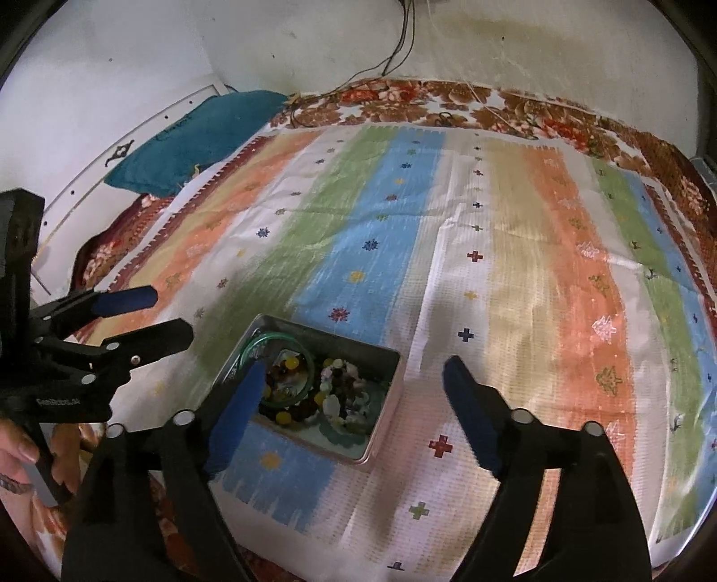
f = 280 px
Determine whether the small metal tin at (389,403) is located at a distance greater than 10 cm from the camera. Yes or no?
yes
How far is the spot at (529,378) from me, looking through this camera? Roughly is fine.
22 cm
What's the straight distance from the striped cloth at (515,250) over to the teal pillow at (193,134)? Roughly is fine.
92 cm
Depth estimate for the striped cloth at (515,250), please. Roughly is fine.
32 cm
Could you check which is nearer to the camera, the spot at (507,333) or the teal pillow at (193,134)?
the spot at (507,333)
Is it the case that the spot at (489,448) is closer to the camera than the spot at (513,142)? Yes or no?
yes
What distance is the spot at (343,521) from the camera at? Roughly is fine.
17 cm
